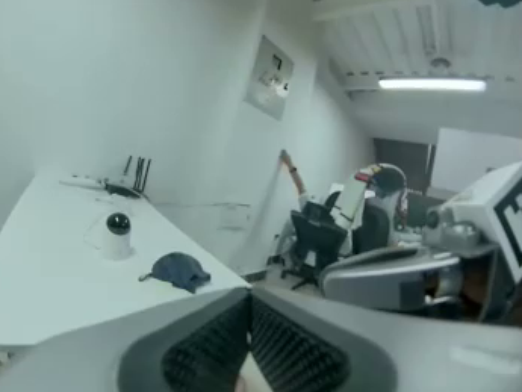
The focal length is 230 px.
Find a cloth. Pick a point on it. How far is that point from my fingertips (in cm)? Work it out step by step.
Where the fingertips would meet: pixel (252, 282), depth ≈ 11.0 cm
Cloth: pixel (177, 271), depth ≈ 47.4 cm
Ahead = object depth − fingertip depth = 47.4 − 11.0 = 36.4 cm
Right of the fingertips ≈ -13.9 cm
Down from the fingertips ≈ 15.5 cm
Distance = √(ahead² + right² + down²) = √(36.4² + (-13.9)² + 15.5²) = 41.9 cm
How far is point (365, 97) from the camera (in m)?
3.320
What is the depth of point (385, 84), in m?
2.198
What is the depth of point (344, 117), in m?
3.286
